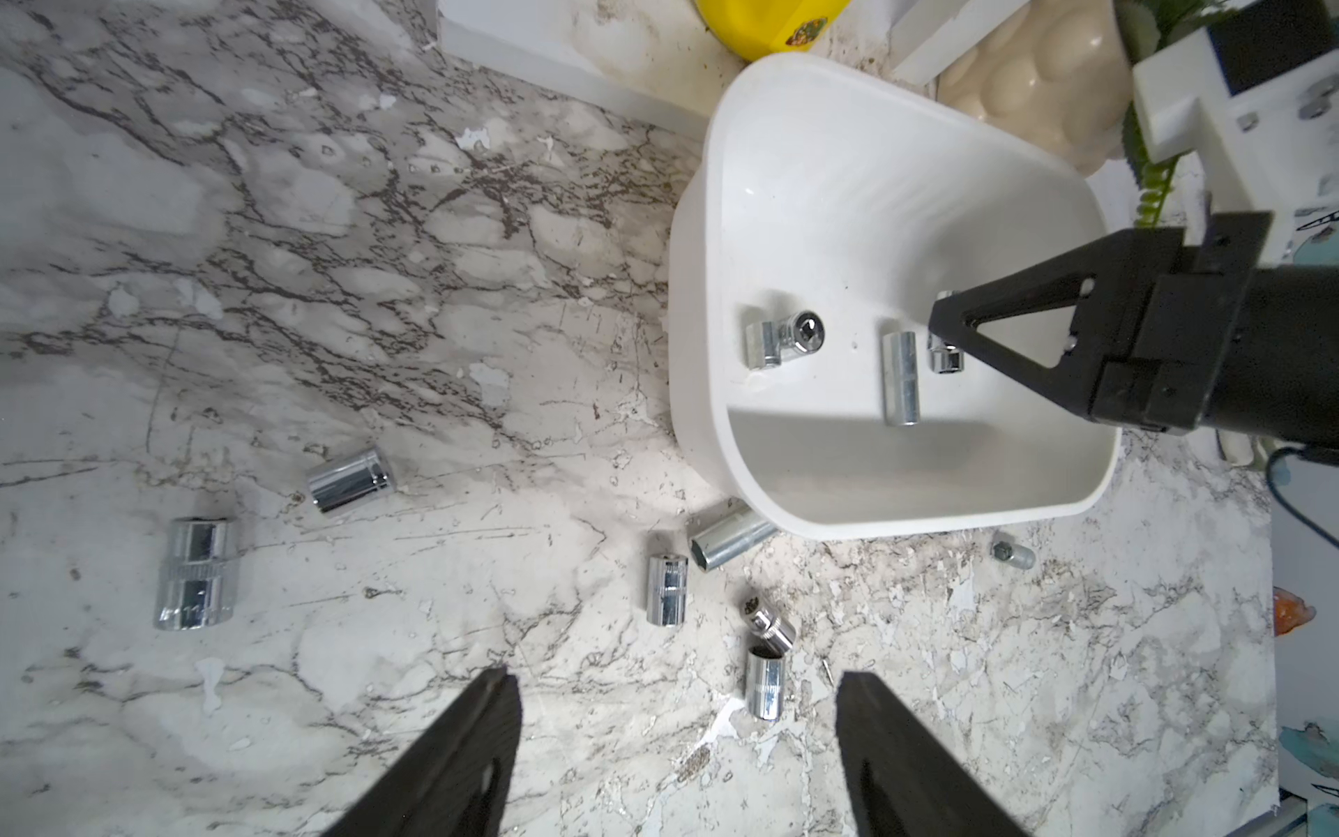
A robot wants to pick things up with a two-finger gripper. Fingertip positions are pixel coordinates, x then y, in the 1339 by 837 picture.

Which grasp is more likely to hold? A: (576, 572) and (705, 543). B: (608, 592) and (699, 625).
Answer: B

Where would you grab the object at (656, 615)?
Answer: [[606, 559], [702, 624]]

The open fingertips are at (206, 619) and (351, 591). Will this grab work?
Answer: No

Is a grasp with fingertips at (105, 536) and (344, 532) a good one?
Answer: No

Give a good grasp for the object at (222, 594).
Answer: [[126, 573], [285, 561]]

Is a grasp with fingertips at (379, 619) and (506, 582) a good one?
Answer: No

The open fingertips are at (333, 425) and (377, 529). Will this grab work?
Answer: Yes

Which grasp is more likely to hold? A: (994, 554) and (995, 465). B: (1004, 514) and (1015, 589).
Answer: B

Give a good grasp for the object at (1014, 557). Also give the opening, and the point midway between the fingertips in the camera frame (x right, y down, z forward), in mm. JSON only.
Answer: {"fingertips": [[1006, 582], [1008, 525]], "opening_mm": 34, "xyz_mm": [215, 77, 304]}

